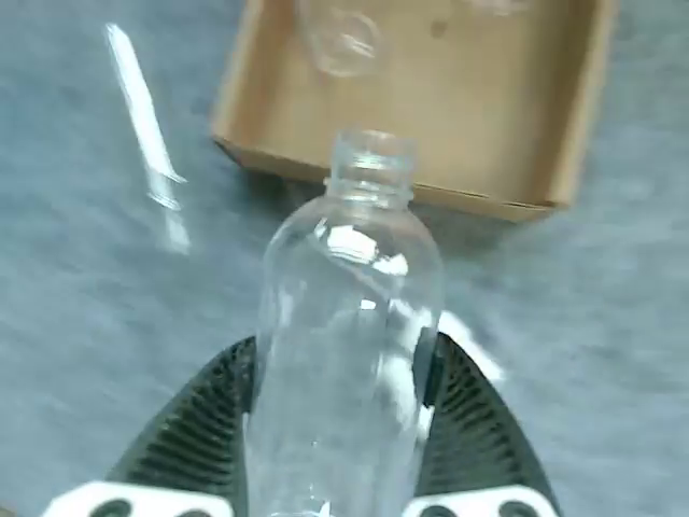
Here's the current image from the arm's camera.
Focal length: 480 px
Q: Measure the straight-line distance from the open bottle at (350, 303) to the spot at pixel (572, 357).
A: Just about 14.9 cm.
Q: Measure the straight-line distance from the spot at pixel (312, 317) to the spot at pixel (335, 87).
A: Just about 16.8 cm.
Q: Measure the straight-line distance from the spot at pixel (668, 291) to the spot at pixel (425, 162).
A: Just about 12.6 cm.
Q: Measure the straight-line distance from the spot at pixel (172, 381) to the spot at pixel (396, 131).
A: Just about 16.7 cm.
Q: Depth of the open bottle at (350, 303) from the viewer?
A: That's 11.8 cm.
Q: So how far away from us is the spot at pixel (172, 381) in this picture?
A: 24.0 cm, roughly.
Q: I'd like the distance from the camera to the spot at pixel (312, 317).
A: 12.1 cm from the camera.
